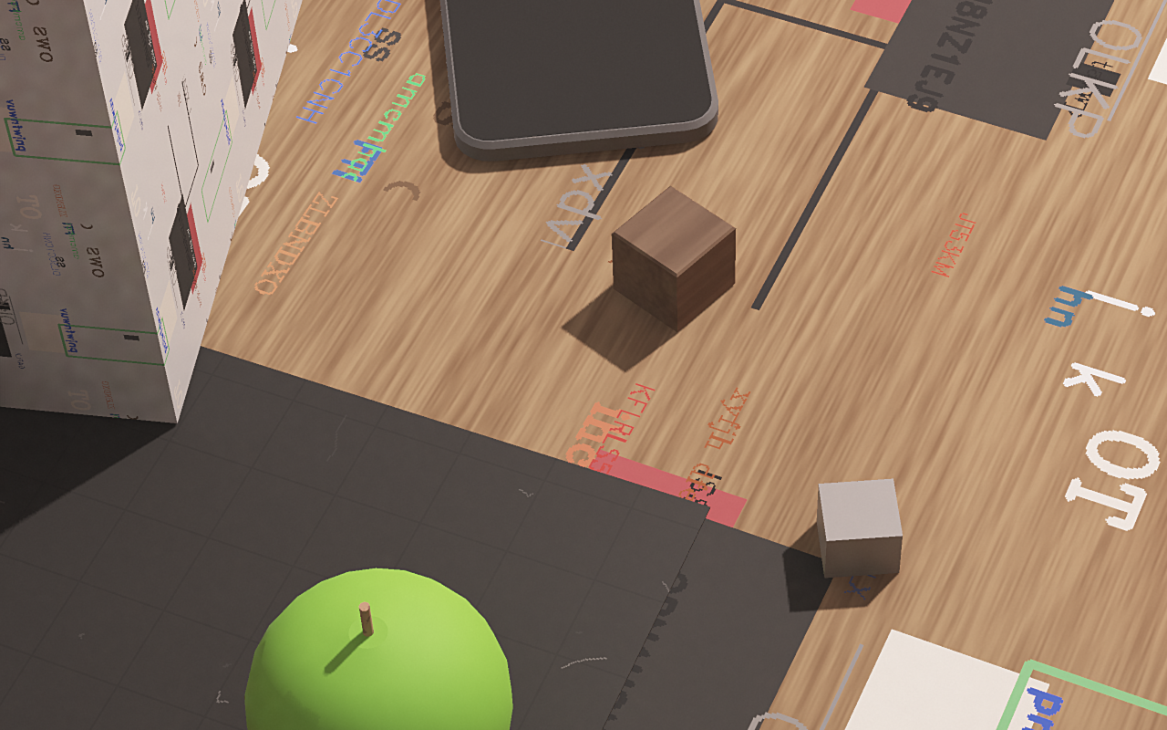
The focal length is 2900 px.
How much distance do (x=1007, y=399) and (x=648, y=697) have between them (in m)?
0.13

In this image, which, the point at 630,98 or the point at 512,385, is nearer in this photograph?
the point at 512,385

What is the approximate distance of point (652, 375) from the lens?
78.2cm

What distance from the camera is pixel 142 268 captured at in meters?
0.73

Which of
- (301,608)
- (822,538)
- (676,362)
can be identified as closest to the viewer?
(301,608)

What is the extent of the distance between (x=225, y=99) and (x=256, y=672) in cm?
19.1

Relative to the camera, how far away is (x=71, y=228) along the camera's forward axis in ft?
2.36

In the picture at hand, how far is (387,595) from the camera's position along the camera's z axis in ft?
2.19

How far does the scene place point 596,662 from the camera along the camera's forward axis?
2.370ft

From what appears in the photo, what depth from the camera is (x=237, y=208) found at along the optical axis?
0.82m

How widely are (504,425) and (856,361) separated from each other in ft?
0.32

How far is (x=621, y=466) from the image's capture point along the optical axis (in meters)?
0.76

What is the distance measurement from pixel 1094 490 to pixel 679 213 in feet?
0.44

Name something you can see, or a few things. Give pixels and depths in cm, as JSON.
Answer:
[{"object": "block", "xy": [859, 528], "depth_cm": 72.7}]

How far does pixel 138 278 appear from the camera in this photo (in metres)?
0.73

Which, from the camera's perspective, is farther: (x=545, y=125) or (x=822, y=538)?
(x=545, y=125)

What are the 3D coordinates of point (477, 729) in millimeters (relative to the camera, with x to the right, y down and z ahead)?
(-24, 83, 663)

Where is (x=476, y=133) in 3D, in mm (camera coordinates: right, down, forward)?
(-31, -66, 830)
